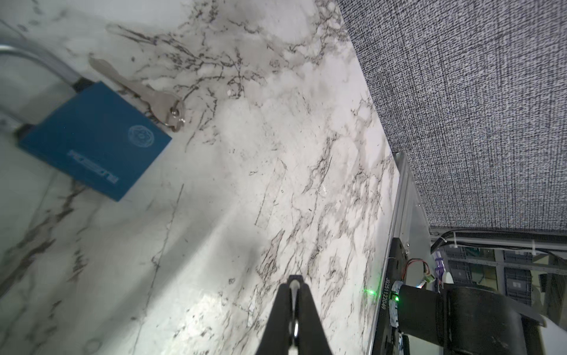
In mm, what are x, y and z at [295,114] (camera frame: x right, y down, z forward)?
(4, -62, 197)

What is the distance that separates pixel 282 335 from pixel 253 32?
19.5 cm

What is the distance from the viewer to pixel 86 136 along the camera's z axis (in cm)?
7.9

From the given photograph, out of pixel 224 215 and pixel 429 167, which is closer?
pixel 224 215

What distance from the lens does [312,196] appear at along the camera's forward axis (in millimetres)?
204

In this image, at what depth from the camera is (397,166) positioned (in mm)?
452

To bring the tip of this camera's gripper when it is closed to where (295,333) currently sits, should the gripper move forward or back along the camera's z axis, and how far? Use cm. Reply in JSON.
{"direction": "back", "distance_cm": 2.7}

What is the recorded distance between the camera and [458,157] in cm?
42.7

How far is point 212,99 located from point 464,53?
402 millimetres

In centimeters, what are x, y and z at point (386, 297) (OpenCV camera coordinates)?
(14.2, 16.2, 29.8)

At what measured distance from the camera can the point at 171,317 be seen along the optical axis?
0.11 metres

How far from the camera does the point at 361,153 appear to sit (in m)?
0.30

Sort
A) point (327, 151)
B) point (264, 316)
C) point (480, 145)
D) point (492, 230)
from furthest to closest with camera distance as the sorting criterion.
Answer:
1. point (492, 230)
2. point (480, 145)
3. point (327, 151)
4. point (264, 316)

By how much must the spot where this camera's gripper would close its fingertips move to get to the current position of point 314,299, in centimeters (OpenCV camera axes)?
(2.2, 5.5, 9.7)

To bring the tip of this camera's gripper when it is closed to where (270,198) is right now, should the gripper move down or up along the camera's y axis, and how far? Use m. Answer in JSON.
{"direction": "up", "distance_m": 0.038}

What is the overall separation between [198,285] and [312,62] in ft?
0.75

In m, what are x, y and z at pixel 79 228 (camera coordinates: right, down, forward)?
(-0.091, 0.019, 0.085)

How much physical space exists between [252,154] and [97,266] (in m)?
0.10

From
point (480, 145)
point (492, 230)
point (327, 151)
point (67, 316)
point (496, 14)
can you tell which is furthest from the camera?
point (492, 230)

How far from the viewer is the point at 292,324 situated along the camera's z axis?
0.07 metres

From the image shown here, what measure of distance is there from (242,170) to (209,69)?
6.8 cm

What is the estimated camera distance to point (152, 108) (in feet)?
0.35

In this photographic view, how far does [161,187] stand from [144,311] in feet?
0.19

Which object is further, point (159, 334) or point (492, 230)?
point (492, 230)

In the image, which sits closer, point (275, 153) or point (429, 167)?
point (275, 153)

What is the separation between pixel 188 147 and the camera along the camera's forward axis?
4.75 inches

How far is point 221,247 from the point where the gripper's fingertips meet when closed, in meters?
0.06
